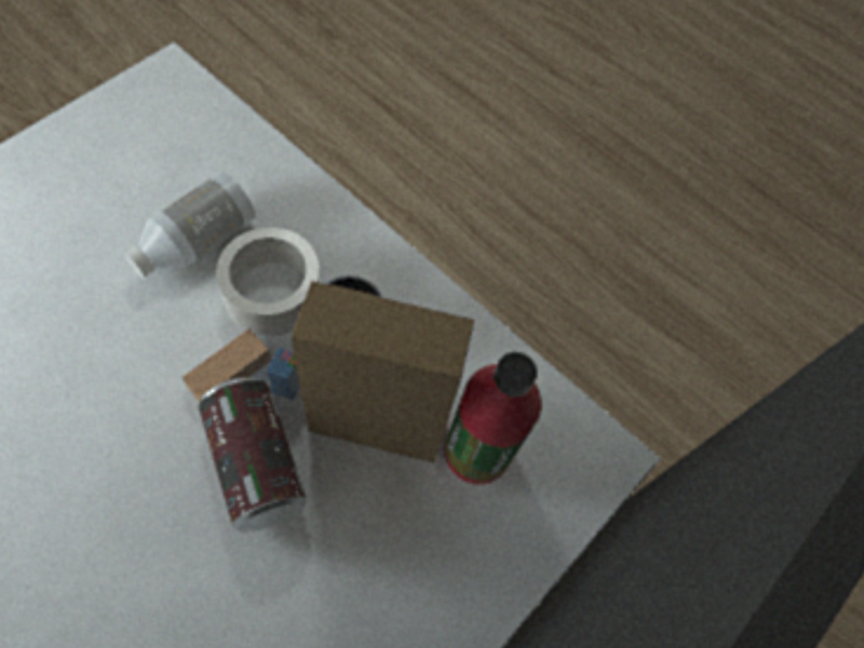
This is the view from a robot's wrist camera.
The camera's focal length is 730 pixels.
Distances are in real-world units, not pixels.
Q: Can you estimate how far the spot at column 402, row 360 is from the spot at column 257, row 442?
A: 7in
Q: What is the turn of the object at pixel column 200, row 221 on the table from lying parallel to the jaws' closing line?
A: 44°
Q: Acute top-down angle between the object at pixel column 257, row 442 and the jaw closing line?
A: 69°
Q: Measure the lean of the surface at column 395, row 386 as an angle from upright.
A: 0°
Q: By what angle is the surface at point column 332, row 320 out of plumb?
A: 90°
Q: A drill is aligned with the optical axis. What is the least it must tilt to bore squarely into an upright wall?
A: 62°
